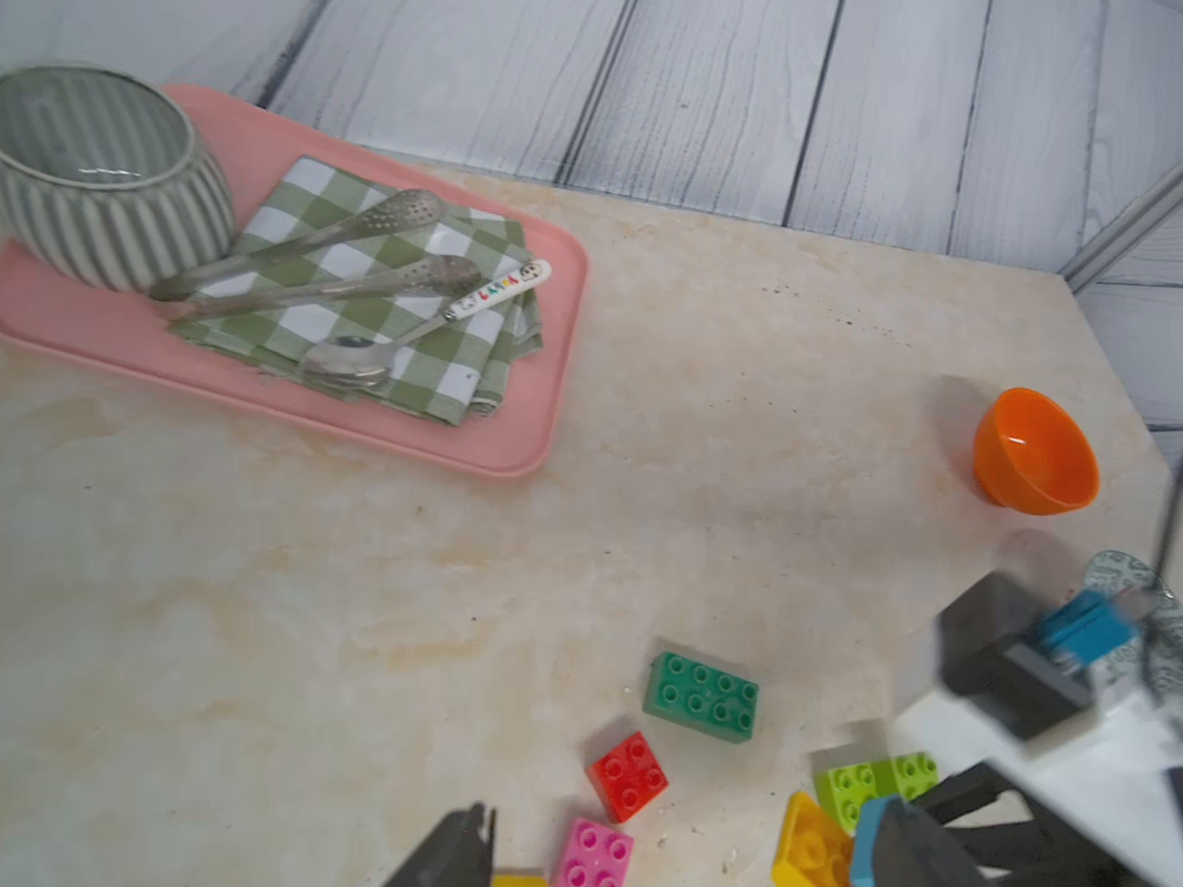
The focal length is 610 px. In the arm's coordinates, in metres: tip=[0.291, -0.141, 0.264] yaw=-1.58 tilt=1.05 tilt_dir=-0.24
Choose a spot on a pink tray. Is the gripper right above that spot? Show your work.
Pink tray: at (55, 319)
Going straight down, the gripper lands at: (475, 858)
Error right in the picture ≈ -0.252 m
Error up in the picture ≈ 0.230 m
Picture right, in the arm's axes = (cos(yaw), sin(yaw)) = (cos(-1.58), sin(-1.58)) = (-0.009, -1.000)
Picture up, in the arm's axes = (-sin(yaw), cos(yaw)) = (1.000, -0.009)
Move = error right × picture right + error up × picture up = -0.252 × (-0.009, -1.000) + 0.230 × (1.000, -0.009) = (0.232, 0.250) m
Target = tip + move = (0.291, -0.141) + (0.232, 0.250) = (0.523, 0.109) m
Length of the move = √(0.232² + 0.250²) = 0.341 m
Lined up (within 0.02 m)? 0.341 ≥ 0.02, so no
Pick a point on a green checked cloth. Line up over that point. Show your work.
Green checked cloth: at (473, 358)
Going straight down, the gripper lands at: (475, 858)
Error right in the picture ≈ -0.044 m
Error up in the picture ≈ 0.258 m
Picture right, in the arm's axes = (cos(yaw), sin(yaw)) = (cos(-1.58), sin(-1.58)) = (-0.009, -1.000)
Picture up, in the arm's axes = (-sin(yaw), cos(yaw)) = (1.000, -0.009)
Move = error right × picture right + error up × picture up = -0.044 × (-0.009, -1.000) + 0.258 × (1.000, -0.009) = (0.258, 0.042) m
Target = tip + move = (0.291, -0.141) + (0.258, 0.042) = (0.549, -0.099) m
Length of the move = √(0.258² + 0.042²) = 0.261 m
Already lined up (within 0.02 m)? 0.261 ≥ 0.02, so no
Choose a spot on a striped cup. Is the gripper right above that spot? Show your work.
Striped cup: at (106, 189)
Going straight down, the gripper lands at: (475, 858)
Error right in the picture ≈ -0.219 m
Error up in the picture ≈ 0.255 m
Picture right, in the arm's axes = (cos(yaw), sin(yaw)) = (cos(-1.58), sin(-1.58)) = (-0.009, -1.000)
Picture up, in the arm's axes = (-sin(yaw), cos(yaw)) = (1.000, -0.009)
Move = error right × picture right + error up × picture up = -0.219 × (-0.009, -1.000) + 0.255 × (1.000, -0.009) = (0.257, 0.217) m
Target = tip + move = (0.291, -0.141) + (0.257, 0.217) = (0.548, 0.076) m
Length of the move = √(0.257² + 0.217²) = 0.336 m
Lined up (within 0.02 m)? 0.336 ≥ 0.02, so no
